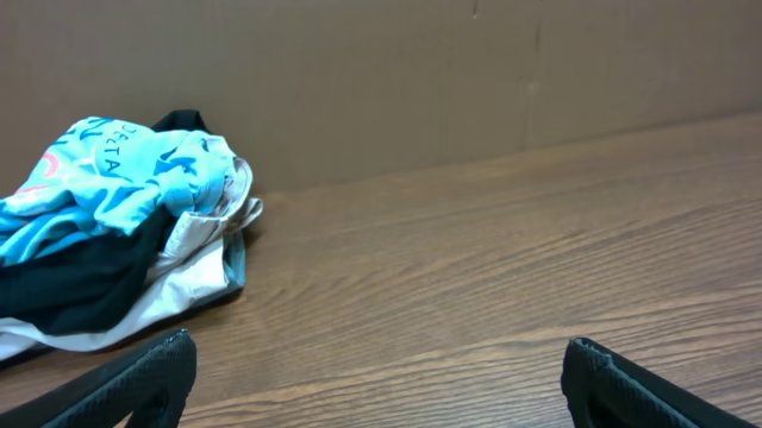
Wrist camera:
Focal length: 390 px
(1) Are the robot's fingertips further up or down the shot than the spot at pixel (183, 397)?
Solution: In the shot, the robot's fingertips appear further up.
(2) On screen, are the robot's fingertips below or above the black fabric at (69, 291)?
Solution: In the picture, the robot's fingertips are below the black fabric at (69, 291).
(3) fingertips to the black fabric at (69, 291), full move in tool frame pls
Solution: It's 24.8 cm to the left, 11.7 cm down and 17.5 cm forward in the gripper's frame.
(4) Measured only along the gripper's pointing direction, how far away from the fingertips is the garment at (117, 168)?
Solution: The garment at (117, 168) is 30.6 cm ahead.
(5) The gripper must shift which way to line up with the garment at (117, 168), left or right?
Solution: Left, as far as I can tell.
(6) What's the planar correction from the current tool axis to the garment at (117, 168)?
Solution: The in-plane displacement from the gripper axis to the garment at (117, 168) amounts to 27.4 cm to the left and 5.9 cm down.
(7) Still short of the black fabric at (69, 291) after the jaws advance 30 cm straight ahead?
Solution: no
